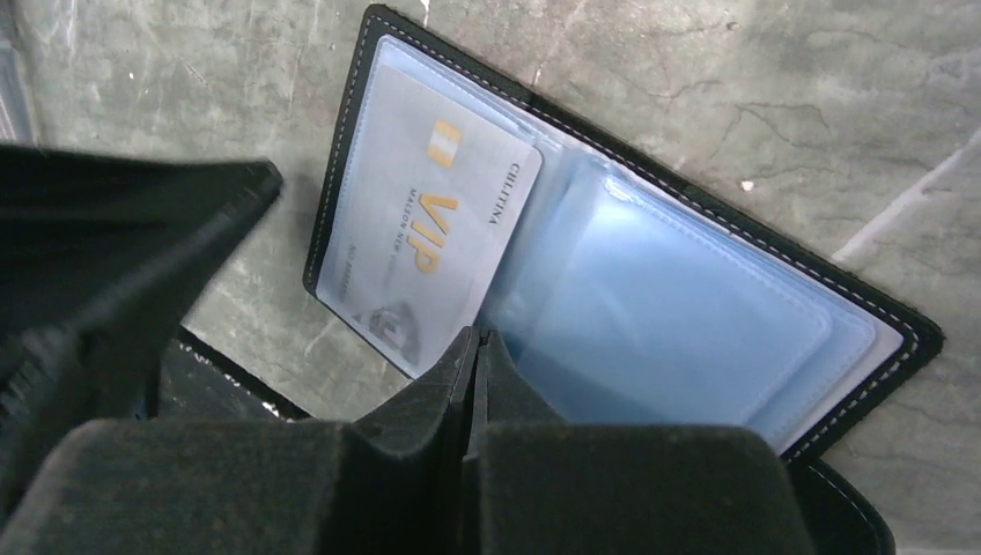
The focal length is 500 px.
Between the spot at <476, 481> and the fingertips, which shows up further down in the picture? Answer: the spot at <476, 481>
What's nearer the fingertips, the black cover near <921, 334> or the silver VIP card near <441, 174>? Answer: silver VIP card
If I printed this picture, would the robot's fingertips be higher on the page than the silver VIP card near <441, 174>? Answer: no
